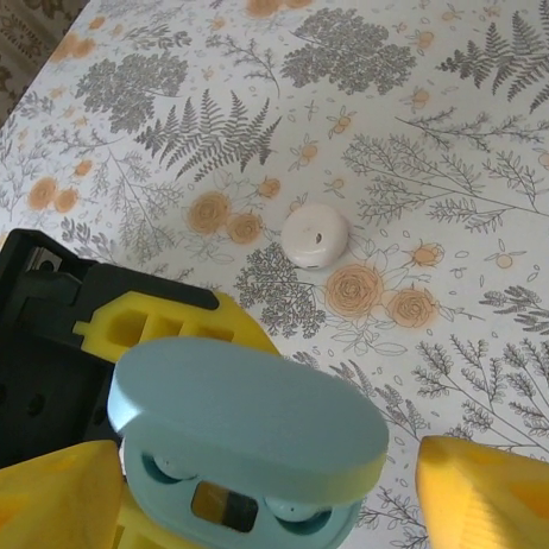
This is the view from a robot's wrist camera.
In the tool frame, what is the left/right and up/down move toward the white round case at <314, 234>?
37 millimetres right and 36 millimetres down

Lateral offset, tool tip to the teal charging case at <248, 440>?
4 millimetres left

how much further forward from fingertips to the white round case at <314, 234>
approximately 244 millimetres

